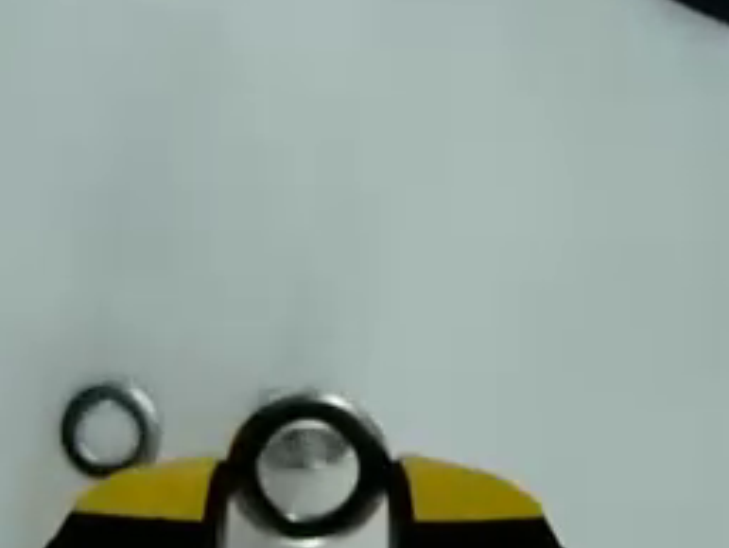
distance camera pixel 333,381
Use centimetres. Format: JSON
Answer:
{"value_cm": 21.8}
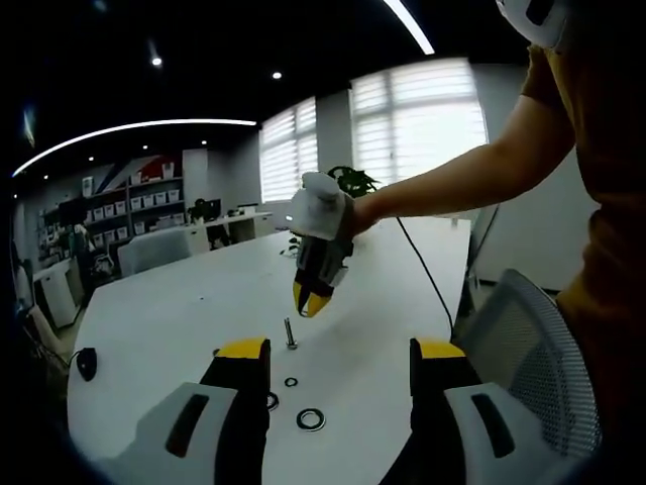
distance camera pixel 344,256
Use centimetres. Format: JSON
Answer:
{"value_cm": 28.5}
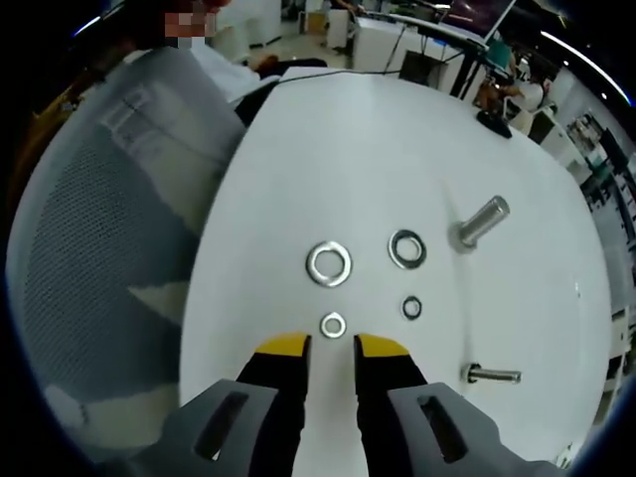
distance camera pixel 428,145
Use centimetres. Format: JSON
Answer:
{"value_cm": 23.3}
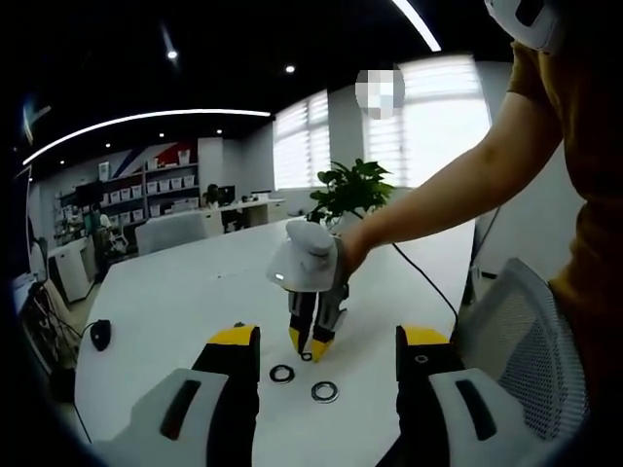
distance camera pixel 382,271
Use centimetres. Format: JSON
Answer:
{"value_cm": 56.3}
